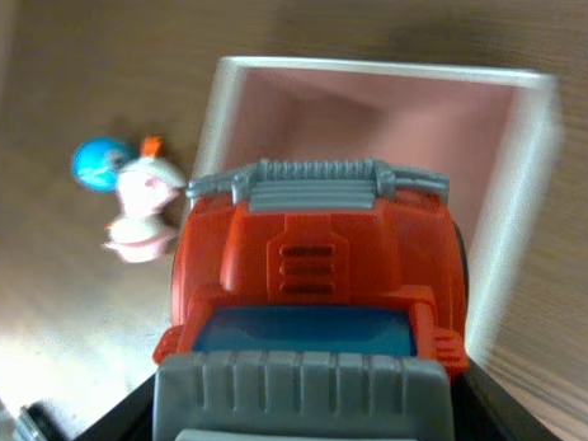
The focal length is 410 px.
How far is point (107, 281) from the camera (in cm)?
50.4
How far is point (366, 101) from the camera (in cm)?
30.0
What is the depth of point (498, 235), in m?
0.261
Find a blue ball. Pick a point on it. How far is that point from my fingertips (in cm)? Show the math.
Where the fingertips would meet: at (302, 378), depth: about 9.5 cm
Blue ball: at (102, 154), depth: about 44.6 cm
Forward = object depth - fingertip depth = 44.6 - 9.5 = 35.1 cm
Right of the fingertips: about -21.9 cm
Down from the fingertips: about -11.4 cm
Distance = sqrt(forward^2 + right^2 + down^2) = sqrt(35.1^2 + (-21.9)^2 + (-11.4)^2) = 42.9 cm
